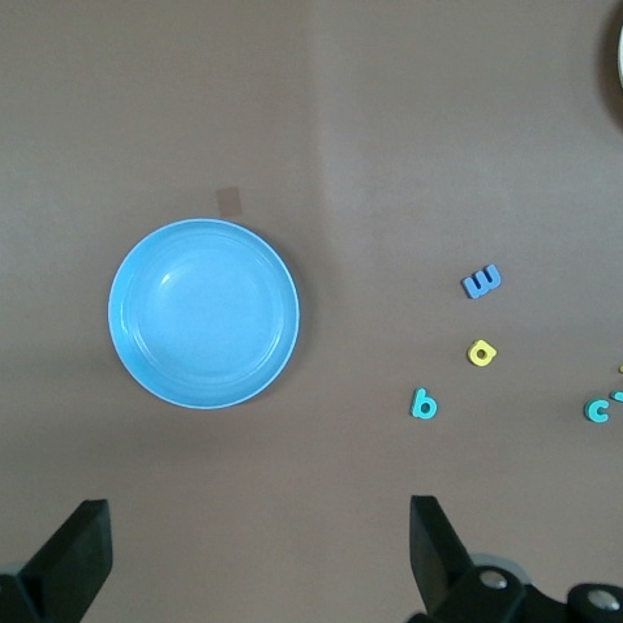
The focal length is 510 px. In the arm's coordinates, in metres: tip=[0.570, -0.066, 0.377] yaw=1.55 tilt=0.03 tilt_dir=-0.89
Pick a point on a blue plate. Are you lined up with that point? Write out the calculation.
Blue plate: at (202, 303)
Spot straight below the gripper: (292, 339)
Gap right in the image: about -0.097 m
Gap up in the image: about 0.037 m
Image right, in the arm's axes = (cos(yaw), sin(yaw)) = (cos(1.55), sin(1.55)) = (0.021, 1.000)
Image up, in the arm's axes = (-sin(yaw), cos(yaw)) = (-1.000, 0.021)
Move = gap right * image right + gap up * image up = -0.097 * (0.021, 1.000) + 0.037 * (-1.000, 0.021) = (-0.039, -0.096) m
Target = tip + move = (0.570, -0.066) + (-0.039, -0.096) = (0.531, -0.162) m
Distance to move = sqrt((-0.039)^2 + (-0.096)^2) = 0.104 m
Lined up (within 0.02 m)? 0.104 >= 0.02, so no
